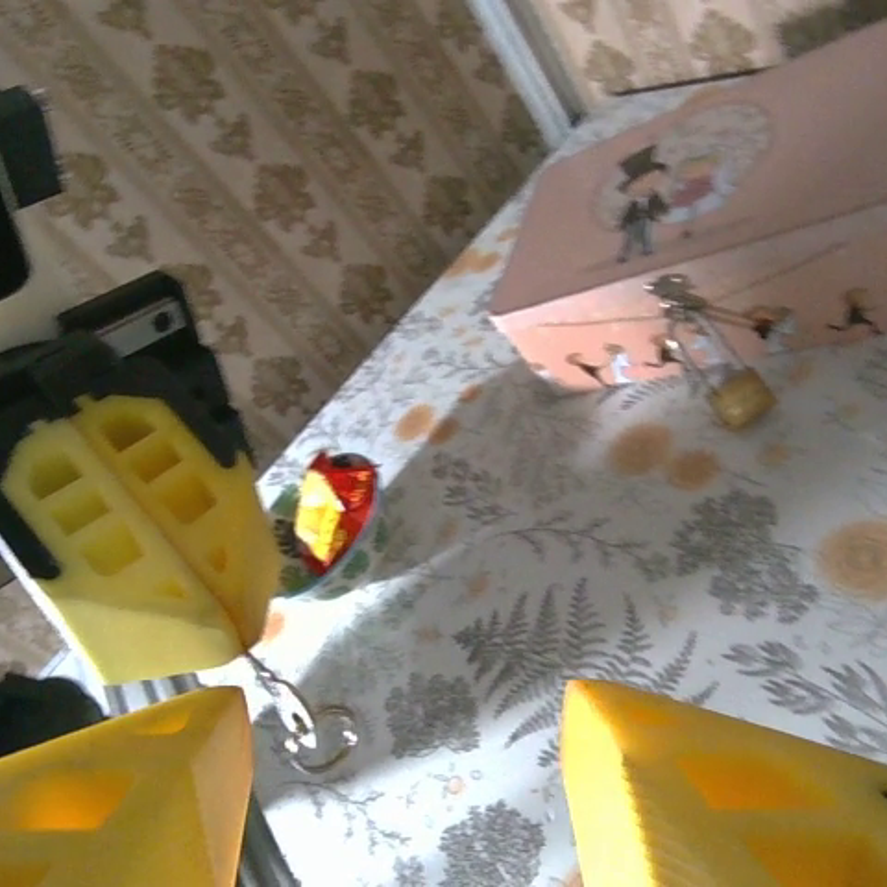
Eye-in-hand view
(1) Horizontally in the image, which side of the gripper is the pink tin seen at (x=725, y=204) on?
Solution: right
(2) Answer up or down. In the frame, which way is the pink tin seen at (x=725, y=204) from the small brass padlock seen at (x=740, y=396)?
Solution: up
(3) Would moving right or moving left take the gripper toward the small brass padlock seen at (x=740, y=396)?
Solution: right
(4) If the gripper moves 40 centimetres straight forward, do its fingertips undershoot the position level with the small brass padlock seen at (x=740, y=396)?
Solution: no
